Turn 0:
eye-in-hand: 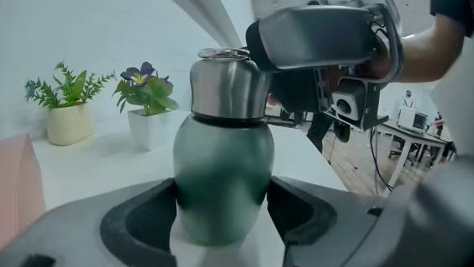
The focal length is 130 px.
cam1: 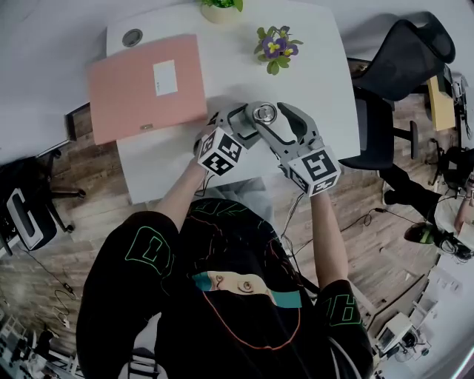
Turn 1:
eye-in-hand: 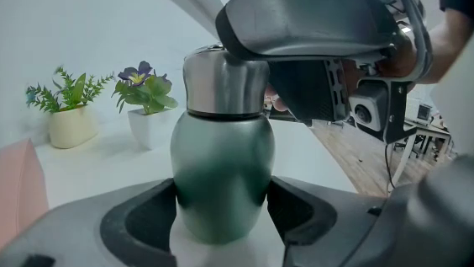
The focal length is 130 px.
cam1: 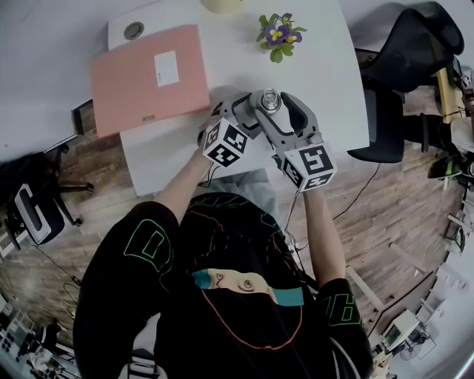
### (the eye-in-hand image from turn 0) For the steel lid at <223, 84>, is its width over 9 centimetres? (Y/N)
N

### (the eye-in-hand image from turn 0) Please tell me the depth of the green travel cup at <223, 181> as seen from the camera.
about 5.9 centimetres

